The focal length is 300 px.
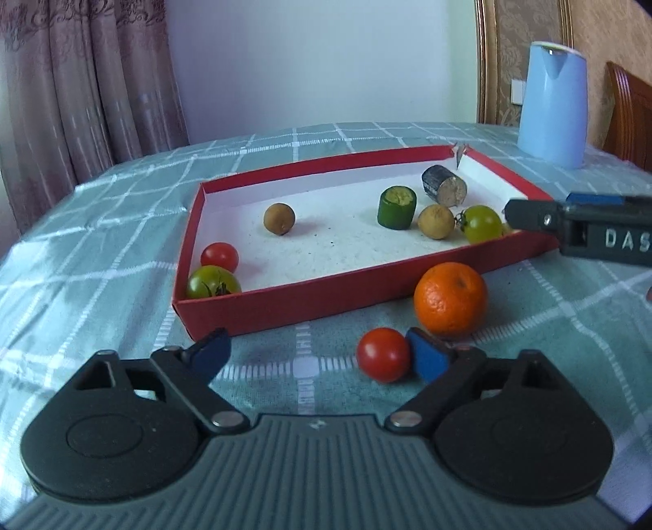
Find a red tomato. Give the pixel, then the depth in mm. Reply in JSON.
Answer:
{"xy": [382, 354], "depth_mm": 128}

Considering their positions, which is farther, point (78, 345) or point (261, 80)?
point (261, 80)

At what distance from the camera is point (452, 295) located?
146mm

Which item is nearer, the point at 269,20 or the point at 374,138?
the point at 374,138

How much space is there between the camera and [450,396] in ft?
0.219

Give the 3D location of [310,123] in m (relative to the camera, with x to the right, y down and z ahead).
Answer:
(-0.028, -0.541, 1.142)

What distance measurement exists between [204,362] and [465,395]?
0.091 metres

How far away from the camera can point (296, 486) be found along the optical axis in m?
0.042

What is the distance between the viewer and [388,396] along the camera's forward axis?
13.5cm

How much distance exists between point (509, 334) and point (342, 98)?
112.4 cm

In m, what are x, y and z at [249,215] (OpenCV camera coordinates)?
(-0.068, -0.043, 0.298)

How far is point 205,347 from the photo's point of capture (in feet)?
0.352

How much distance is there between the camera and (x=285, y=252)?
238 millimetres

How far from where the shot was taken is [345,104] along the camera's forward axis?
3.524 feet

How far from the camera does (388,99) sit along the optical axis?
1028 mm

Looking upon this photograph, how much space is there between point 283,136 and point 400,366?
21.45 inches

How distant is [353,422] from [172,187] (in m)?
0.424

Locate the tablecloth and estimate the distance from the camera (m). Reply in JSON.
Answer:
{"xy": [101, 261], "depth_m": 0.255}

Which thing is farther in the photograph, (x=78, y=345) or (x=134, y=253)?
(x=134, y=253)
